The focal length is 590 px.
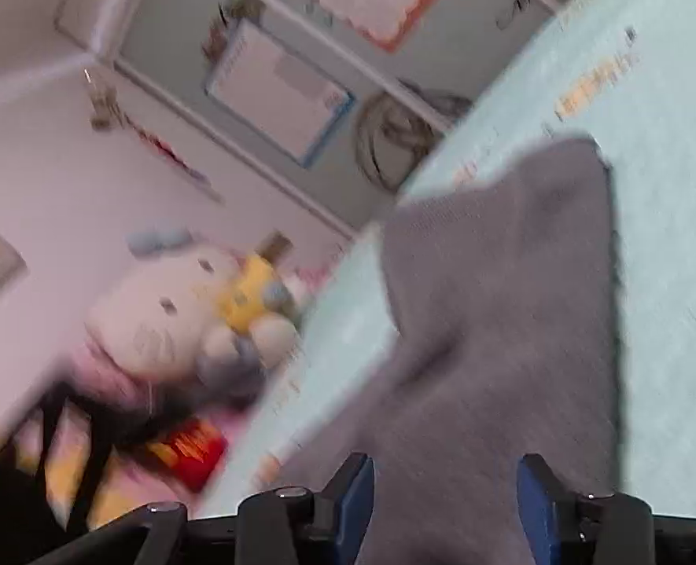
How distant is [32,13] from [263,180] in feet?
4.989

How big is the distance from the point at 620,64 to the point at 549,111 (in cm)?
13.3

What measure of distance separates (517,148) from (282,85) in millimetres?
2102

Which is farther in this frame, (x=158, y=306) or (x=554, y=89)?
(x=158, y=306)

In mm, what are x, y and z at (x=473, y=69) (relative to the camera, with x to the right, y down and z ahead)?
(472, -861, 2217)

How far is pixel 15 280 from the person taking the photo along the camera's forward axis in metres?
1.723

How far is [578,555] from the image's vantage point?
8.5 cm

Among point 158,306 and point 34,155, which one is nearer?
point 158,306

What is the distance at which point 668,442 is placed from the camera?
0.137 m

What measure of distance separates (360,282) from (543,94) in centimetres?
49.9

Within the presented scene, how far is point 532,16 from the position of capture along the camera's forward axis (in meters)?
2.014

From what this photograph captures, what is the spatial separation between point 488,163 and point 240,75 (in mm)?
2120

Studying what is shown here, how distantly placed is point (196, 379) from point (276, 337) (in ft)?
0.907

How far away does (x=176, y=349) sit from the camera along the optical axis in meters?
1.477

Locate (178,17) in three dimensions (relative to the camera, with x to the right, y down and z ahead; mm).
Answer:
(-827, -1226, 2474)

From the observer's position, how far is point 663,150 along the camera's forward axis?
258 millimetres

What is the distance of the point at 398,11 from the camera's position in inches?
85.95

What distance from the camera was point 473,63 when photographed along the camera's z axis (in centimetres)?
220.4

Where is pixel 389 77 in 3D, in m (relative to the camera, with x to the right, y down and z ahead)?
(0.150, -0.852, 2.344)

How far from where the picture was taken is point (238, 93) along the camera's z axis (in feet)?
8.460

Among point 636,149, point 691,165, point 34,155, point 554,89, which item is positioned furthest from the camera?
point 34,155

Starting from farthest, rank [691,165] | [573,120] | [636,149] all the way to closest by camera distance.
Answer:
[573,120]
[636,149]
[691,165]

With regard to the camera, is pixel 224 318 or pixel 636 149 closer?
pixel 636 149
